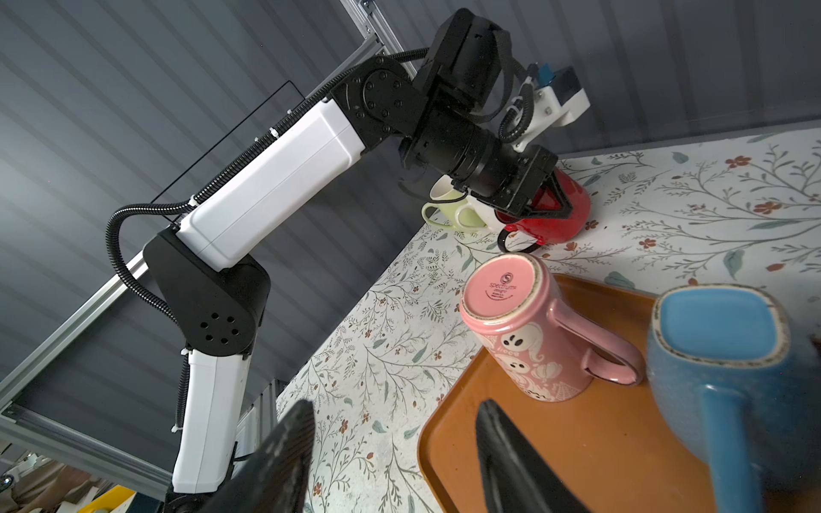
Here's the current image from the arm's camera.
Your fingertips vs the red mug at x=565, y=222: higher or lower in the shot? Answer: lower
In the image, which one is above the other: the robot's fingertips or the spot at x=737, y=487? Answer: the robot's fingertips
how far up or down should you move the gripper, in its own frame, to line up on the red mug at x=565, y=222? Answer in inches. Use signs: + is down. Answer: 1.9
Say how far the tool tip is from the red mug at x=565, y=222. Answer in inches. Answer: 14.1
